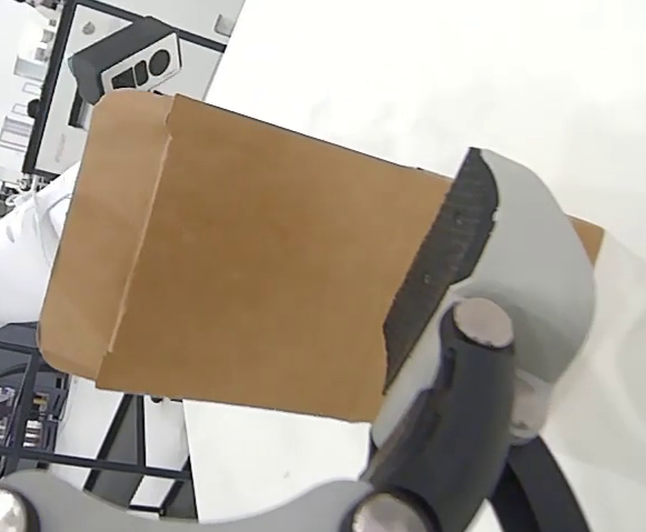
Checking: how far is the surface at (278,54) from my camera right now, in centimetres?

49.1cm

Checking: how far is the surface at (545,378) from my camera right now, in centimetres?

9.3cm

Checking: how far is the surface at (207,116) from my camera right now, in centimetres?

12.0cm

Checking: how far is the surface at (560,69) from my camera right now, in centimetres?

22.7cm

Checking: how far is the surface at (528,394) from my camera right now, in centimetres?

9.1cm

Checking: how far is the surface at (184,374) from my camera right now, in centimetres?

13.6cm

